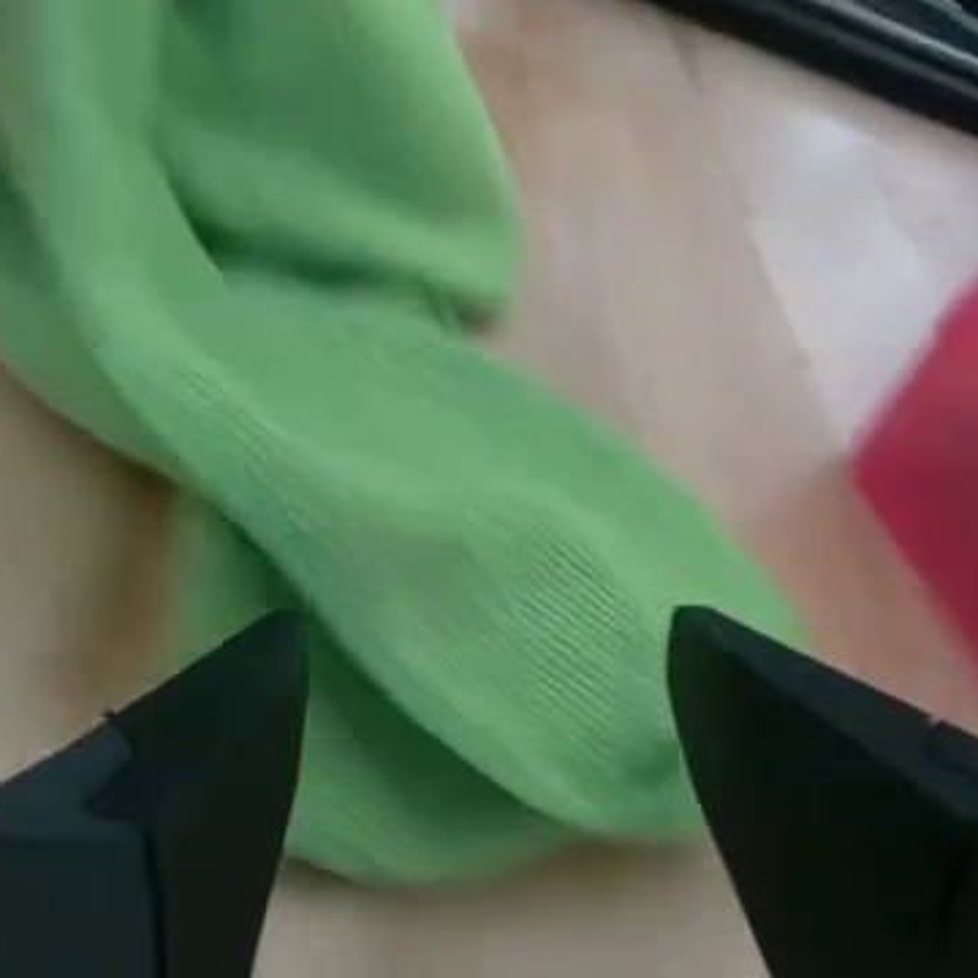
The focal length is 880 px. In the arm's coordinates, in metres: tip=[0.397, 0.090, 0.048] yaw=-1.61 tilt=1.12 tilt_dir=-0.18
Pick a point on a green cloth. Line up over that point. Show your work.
Green cloth: at (199, 180)
Where the gripper would land: (377, 808)
Gap right in the picture ≈ -0.051 m
Gap up in the picture ≈ 0.130 m
Picture right, in the arm's axes = (cos(yaw), sin(yaw)) = (cos(-1.61), sin(-1.61)) = (-0.039, -0.999)
Picture up, in the arm's axes = (-sin(yaw), cos(yaw)) = (0.999, -0.039)
Move = gap right · picture right + gap up · picture up = -0.051 · (-0.039, -0.999) + 0.130 · (0.999, -0.039) = (0.132, 0.046) m
Target = tip + move = (0.397, 0.090) + (0.132, 0.046) = (0.529, 0.136) m
Length of the move = √(0.132² + 0.046²) = 0.140 m
Lined up before the move (within 0.02 m)? 0.140 ≥ 0.02, so no
